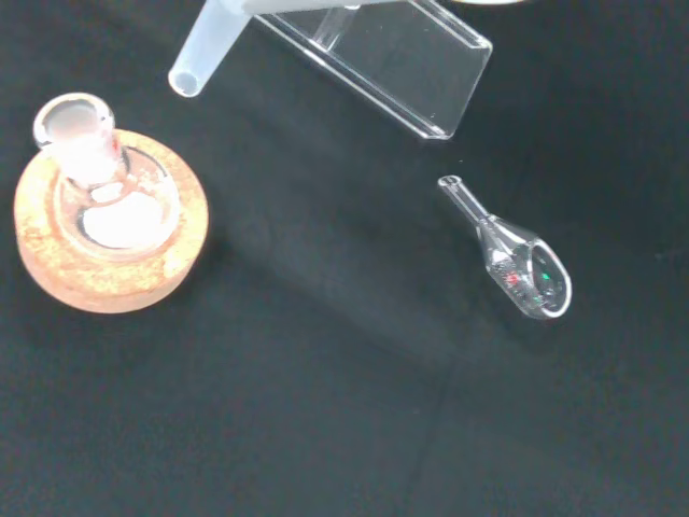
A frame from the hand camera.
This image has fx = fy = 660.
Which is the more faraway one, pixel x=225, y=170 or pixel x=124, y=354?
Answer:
pixel x=225, y=170
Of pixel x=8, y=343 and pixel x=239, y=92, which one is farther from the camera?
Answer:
pixel x=239, y=92
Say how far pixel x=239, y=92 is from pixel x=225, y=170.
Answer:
2 inches
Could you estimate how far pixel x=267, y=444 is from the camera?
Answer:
12 inches
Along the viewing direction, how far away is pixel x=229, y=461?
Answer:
12 inches
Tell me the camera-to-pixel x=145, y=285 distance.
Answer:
11 inches
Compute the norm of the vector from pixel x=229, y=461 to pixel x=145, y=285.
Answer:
4 inches
